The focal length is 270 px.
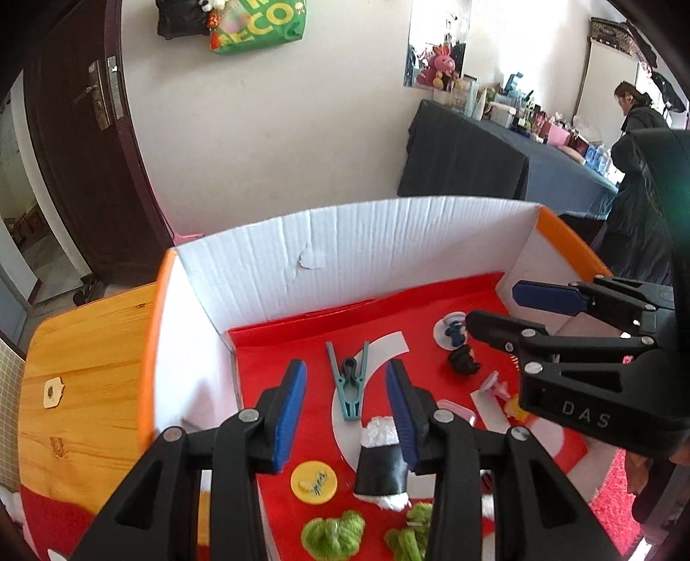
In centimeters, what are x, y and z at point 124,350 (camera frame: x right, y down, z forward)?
(-22.3, 5.4, 19.6)

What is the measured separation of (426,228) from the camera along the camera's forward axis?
0.615 ft

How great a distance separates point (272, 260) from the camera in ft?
0.550

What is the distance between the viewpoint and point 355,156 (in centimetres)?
113.5

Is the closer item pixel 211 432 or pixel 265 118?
pixel 211 432

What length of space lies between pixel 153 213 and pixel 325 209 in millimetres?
933

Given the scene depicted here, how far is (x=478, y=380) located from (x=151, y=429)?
0.720ft

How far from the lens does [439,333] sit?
0.219 metres

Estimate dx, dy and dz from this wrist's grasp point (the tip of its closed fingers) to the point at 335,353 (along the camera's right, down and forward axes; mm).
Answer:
(-7, 9, 72)

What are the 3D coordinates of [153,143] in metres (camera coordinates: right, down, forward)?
(-0.842, -0.673, 0.791)

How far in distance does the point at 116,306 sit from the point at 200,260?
0.205 m

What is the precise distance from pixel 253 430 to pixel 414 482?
129 mm

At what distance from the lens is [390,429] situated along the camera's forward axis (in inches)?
5.94

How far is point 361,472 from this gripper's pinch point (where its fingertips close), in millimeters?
74

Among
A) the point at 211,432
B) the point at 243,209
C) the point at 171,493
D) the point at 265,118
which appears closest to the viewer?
the point at 171,493

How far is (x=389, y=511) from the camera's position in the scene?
126 mm

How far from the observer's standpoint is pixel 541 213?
7.04 inches

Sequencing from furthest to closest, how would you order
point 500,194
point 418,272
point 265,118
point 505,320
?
point 265,118
point 500,194
point 418,272
point 505,320

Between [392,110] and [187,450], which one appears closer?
[187,450]

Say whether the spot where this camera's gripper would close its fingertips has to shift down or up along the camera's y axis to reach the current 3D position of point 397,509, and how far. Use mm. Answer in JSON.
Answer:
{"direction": "down", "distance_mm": 90}

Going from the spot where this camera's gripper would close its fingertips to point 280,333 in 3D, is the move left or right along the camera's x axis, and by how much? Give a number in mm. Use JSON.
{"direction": "left", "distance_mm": 49}

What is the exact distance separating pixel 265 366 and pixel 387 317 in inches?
4.32

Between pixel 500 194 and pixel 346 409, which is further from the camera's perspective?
pixel 500 194

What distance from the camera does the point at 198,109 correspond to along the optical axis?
76.0cm

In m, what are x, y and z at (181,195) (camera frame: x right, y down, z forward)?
(-0.788, -0.490, 1.035)

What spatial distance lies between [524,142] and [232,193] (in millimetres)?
1272

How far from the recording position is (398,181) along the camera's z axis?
1292mm
